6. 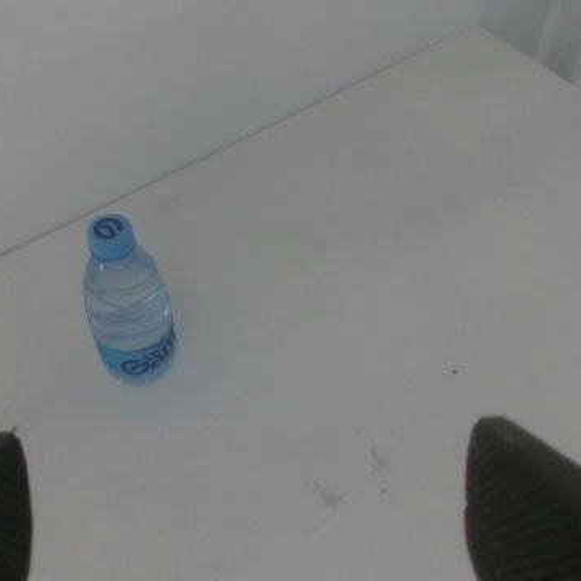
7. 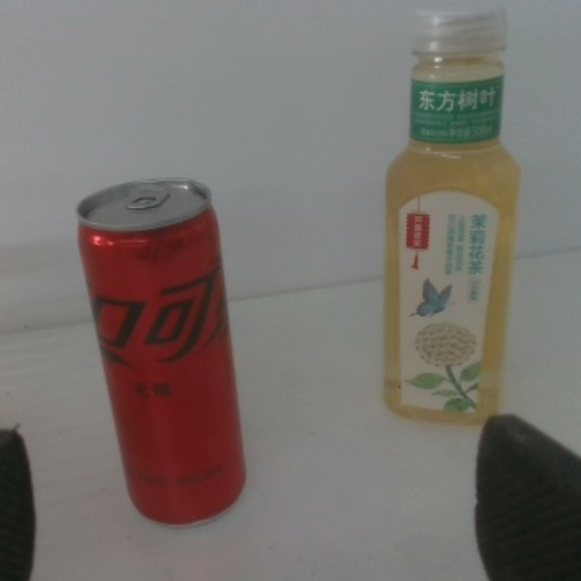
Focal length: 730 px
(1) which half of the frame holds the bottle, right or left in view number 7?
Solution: Right.
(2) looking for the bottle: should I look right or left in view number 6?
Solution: Left.
